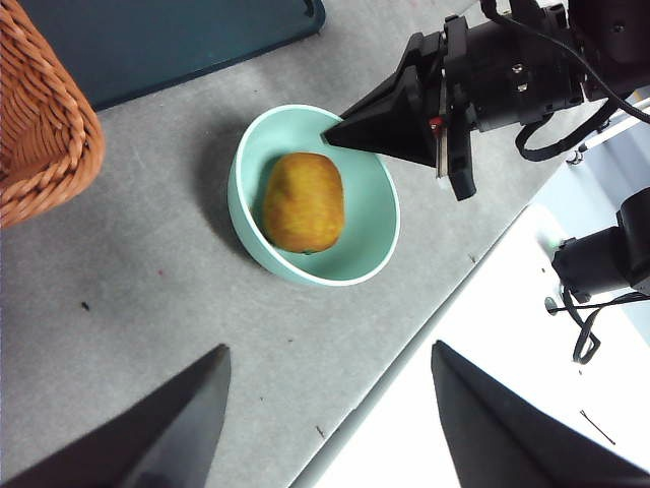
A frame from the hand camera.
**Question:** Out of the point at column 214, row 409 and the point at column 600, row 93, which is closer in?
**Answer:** The point at column 214, row 409

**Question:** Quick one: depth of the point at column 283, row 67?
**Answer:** Around 0.379 m

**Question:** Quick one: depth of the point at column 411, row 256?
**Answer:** Around 0.389 m

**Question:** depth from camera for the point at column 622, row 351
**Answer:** Around 0.512 m

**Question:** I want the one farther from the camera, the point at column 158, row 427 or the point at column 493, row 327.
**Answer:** The point at column 493, row 327

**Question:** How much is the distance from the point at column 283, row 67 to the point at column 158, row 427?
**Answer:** Around 0.346 m

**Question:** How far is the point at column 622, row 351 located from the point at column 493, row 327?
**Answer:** Around 0.209 m

